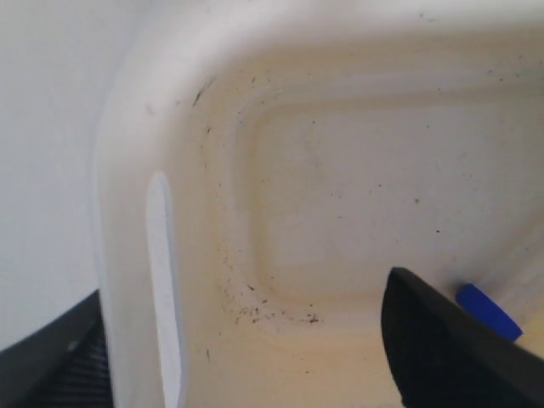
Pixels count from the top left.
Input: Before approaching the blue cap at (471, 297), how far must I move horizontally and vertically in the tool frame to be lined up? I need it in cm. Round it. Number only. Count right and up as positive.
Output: [11, -6]
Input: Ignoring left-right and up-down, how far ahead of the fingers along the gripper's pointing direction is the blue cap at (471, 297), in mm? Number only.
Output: 84
